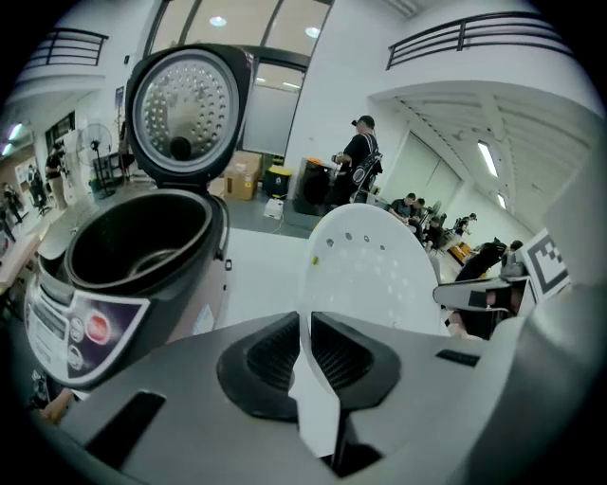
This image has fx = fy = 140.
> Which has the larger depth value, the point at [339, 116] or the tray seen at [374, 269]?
point at [339, 116]
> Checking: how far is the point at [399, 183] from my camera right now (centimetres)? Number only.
314.2
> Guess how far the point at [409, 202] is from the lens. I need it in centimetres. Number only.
247.3
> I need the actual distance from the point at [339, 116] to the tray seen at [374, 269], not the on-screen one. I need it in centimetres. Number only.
301.6
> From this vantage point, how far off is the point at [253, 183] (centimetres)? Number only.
224.8
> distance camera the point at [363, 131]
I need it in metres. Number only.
1.264
